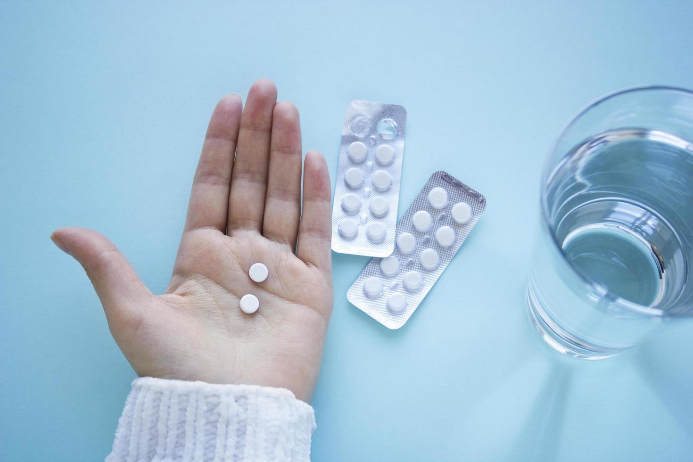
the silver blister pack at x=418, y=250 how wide It measures about 3.2 centimeters.
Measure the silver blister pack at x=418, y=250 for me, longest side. Estimated 8.8 centimeters.
